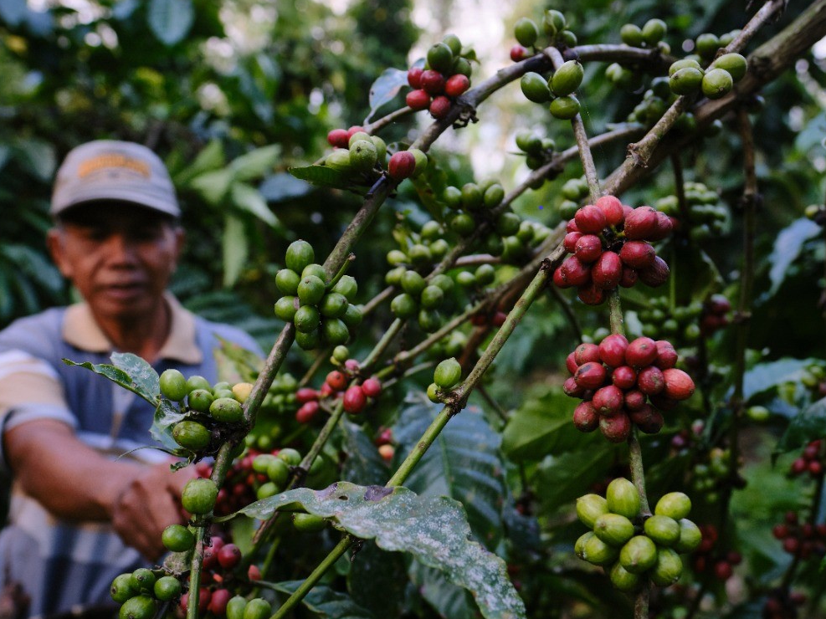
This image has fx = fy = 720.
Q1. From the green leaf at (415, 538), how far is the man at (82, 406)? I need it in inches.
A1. It comes to 34.8 in.

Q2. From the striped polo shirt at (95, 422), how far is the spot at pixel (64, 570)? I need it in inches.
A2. It comes to 9.0 in.

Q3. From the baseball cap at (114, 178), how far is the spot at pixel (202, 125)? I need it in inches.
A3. It comes to 19.3 in.

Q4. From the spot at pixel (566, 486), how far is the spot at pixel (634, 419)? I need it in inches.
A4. It comes to 6.4 in.

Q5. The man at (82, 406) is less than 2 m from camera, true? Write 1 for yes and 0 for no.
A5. 1

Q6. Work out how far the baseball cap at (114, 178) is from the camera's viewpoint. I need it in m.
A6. I'd estimate 1.112 m.

